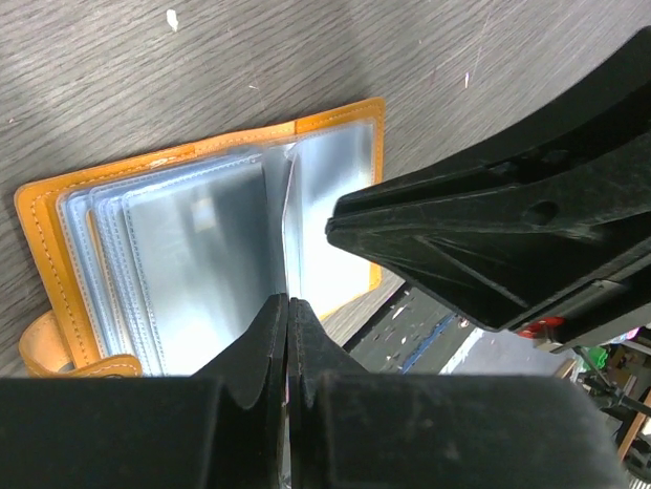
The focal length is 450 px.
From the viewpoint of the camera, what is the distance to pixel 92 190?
13.5 cm

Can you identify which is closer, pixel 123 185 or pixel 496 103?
pixel 123 185

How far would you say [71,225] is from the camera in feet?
0.44

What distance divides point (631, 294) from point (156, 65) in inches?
6.63

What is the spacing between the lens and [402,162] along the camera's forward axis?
0.820ft

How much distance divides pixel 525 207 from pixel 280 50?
0.342 ft

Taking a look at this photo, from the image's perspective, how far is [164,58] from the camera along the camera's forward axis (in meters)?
0.14

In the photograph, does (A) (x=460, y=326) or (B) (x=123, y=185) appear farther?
(A) (x=460, y=326)

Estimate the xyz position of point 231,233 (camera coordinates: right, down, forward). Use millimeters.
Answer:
(-38, -4, 178)

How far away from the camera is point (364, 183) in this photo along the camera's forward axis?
226 millimetres

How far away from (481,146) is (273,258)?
0.313 ft

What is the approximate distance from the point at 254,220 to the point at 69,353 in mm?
83

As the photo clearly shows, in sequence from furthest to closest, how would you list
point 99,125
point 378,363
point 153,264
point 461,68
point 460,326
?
point 460,326, point 378,363, point 461,68, point 153,264, point 99,125

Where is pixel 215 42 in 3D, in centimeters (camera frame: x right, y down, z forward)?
(-3.8, -6.9, 15.2)

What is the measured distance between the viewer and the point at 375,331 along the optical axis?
0.943 feet

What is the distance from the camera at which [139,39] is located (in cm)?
13.4

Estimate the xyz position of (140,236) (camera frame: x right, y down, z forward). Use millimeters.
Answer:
(-63, -3, 151)

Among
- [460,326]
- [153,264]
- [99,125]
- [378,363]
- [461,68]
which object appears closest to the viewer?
[99,125]

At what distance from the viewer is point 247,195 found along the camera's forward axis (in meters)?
0.18

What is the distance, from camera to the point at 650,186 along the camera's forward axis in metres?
0.12

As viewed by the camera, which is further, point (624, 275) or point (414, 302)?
point (414, 302)

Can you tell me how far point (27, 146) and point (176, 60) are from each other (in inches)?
2.09

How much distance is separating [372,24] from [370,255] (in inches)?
4.04
